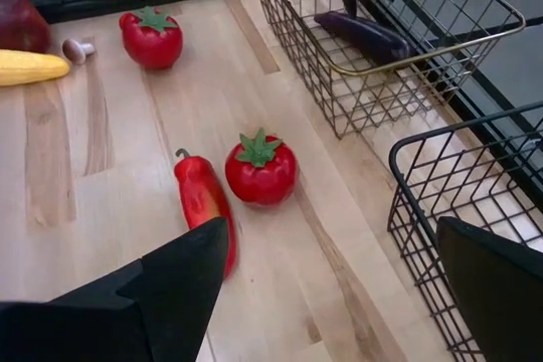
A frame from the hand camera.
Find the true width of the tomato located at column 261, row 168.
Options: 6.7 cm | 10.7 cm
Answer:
6.7 cm
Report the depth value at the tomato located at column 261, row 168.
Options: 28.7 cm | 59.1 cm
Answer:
28.7 cm
